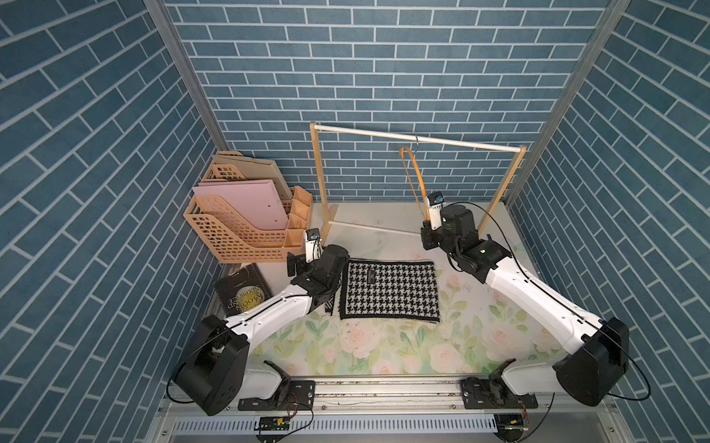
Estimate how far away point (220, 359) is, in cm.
42.0
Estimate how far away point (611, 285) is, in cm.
74.8
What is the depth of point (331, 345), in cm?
84.2
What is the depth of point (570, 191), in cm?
89.3
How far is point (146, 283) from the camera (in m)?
0.688
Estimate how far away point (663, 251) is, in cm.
61.5
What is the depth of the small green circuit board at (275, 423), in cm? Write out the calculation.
Real span ≈ 8.2 cm
Edges: (260, 423), (290, 423)
Apparent span = 290 - 260 = 30 px
Focal length ≈ 270 px
Depth = focal length × real span / apparent span = 270 × 8.2 / 30 = 73.8 cm
